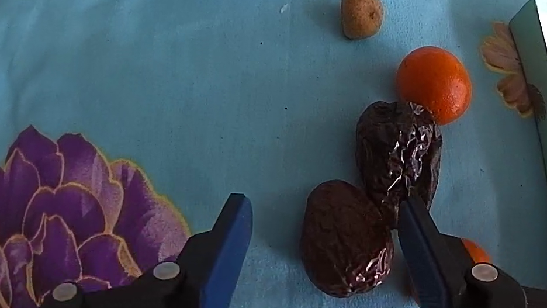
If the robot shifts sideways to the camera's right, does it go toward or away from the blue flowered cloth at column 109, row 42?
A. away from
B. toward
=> A
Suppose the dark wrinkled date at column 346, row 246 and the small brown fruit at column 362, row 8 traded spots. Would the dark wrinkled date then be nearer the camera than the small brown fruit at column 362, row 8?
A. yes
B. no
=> B
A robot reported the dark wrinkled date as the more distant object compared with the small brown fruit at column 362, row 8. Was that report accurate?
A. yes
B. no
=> B
